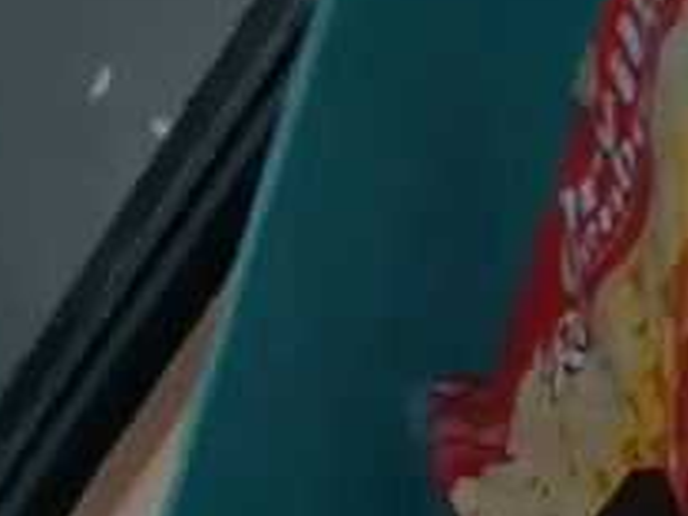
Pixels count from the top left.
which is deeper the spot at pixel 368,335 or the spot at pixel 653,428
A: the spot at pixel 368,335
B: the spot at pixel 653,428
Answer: A
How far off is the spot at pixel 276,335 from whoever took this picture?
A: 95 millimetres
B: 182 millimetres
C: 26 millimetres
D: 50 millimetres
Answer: B
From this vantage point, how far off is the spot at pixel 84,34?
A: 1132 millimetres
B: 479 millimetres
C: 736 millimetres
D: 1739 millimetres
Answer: D
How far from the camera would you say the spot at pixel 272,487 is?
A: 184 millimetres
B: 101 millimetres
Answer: A
